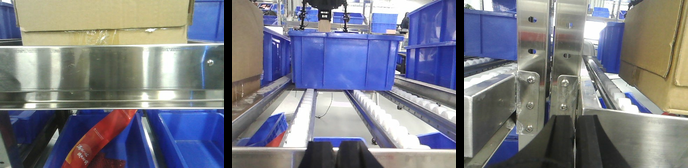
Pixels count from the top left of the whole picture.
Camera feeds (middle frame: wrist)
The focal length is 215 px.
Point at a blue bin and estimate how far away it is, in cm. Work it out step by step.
Location: (344, 58)
Edges: (291, 58), (396, 61)
Span in the image = √((396 - 291)² + (61 - 58)²) = 105 px
Physical span ≈ 33.6 cm
Depth = focal length · physical span / span in the image = 215 · 33.6 / 105 = 68.8 cm
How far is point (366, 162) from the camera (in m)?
0.090
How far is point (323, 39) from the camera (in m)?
0.662
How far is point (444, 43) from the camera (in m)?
0.730
